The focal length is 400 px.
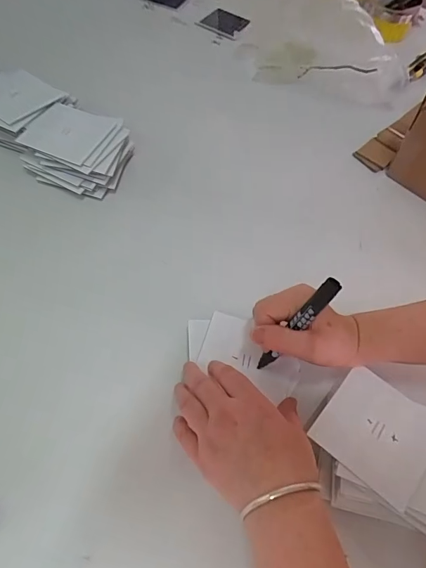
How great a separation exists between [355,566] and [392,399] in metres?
0.14

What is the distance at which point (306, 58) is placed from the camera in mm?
669

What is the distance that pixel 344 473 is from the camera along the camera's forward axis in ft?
1.08

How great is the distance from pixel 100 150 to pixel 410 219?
425 mm

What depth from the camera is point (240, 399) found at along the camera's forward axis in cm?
32.0

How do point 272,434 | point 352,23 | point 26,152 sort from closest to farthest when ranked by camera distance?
1. point 272,434
2. point 26,152
3. point 352,23

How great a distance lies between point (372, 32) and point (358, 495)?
62.5cm

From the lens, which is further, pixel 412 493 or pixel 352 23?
pixel 352 23

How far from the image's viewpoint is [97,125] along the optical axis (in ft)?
1.77

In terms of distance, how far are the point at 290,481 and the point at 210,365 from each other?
135mm

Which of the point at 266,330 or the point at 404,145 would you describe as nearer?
the point at 266,330

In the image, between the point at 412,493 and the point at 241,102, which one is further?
the point at 241,102

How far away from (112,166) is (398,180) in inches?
15.86

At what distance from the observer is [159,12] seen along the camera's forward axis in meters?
0.83

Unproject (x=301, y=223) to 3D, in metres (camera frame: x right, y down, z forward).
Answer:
(0.125, -0.086, 0.570)

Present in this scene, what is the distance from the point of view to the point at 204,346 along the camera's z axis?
40.4 cm

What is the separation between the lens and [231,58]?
71.3 centimetres

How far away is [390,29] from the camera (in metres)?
0.76

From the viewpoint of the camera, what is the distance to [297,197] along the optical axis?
58.2cm

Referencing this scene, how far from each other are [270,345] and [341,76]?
0.54 metres

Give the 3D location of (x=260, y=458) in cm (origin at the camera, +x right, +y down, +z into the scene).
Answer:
(3.3, 12.3, 28.6)

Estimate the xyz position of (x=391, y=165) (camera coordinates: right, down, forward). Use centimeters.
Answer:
(25.8, -17.1, 58.4)

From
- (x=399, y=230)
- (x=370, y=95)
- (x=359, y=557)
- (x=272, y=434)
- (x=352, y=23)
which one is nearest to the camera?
(x=272, y=434)
